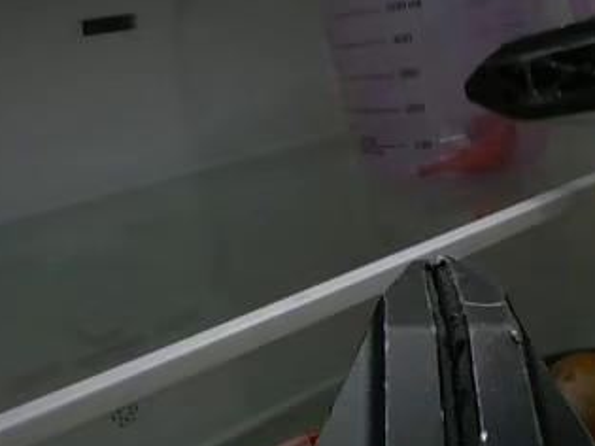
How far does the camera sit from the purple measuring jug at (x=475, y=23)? 11.1 inches
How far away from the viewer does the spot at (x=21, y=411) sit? 7.1 inches
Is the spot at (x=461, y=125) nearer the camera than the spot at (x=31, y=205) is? yep
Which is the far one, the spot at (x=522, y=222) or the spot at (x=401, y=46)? the spot at (x=401, y=46)
